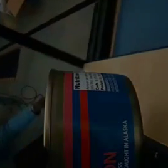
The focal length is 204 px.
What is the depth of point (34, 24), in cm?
267.9
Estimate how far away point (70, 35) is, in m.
1.936
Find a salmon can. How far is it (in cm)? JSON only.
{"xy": [94, 141], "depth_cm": 8.8}
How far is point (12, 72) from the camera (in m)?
2.568
